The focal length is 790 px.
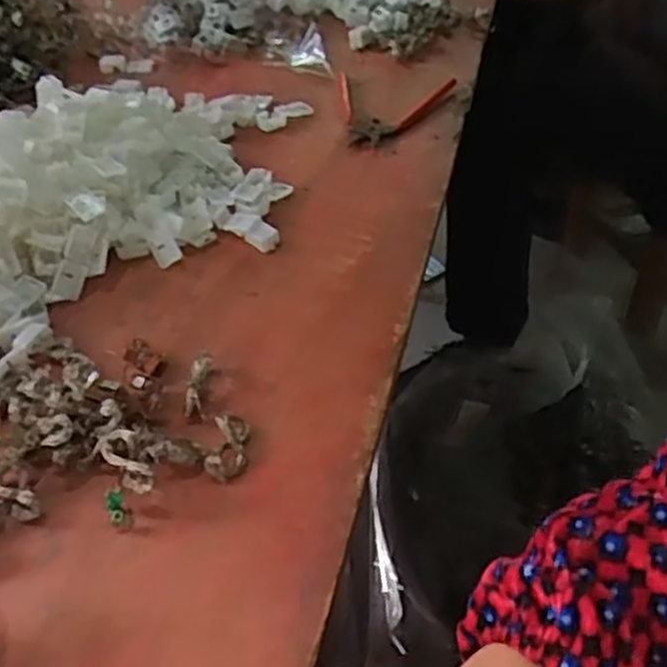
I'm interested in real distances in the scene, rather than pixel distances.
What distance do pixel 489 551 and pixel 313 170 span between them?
39.6 centimetres

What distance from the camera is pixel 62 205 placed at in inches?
23.68

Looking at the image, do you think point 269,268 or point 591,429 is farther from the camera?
point 591,429

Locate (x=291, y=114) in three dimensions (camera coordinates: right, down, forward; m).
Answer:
(-0.040, -0.211, 0.766)

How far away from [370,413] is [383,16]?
0.56 meters

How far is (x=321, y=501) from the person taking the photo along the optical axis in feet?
1.47

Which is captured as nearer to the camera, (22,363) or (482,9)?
(22,363)

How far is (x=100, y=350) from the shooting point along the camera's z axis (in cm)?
55.7

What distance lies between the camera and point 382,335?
545mm

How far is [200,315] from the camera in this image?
1.865ft

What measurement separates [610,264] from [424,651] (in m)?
0.76

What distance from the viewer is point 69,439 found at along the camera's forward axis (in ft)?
1.54

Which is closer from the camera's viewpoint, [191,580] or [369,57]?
[191,580]

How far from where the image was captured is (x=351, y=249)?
2.023 ft

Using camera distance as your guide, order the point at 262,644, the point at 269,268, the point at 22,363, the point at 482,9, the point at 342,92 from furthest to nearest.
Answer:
1. the point at 482,9
2. the point at 342,92
3. the point at 269,268
4. the point at 22,363
5. the point at 262,644

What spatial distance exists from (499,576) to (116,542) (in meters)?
0.21

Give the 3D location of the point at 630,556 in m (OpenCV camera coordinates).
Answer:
(0.122, 0.092, 0.322)

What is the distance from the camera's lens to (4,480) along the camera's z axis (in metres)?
0.47

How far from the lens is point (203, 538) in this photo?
0.44m

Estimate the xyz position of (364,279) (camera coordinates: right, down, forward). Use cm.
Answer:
(2.3, -4.0, 59.1)

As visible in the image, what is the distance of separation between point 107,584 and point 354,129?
18.84 inches

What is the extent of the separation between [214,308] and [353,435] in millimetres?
157

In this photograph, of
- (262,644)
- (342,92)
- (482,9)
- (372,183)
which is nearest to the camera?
(262,644)
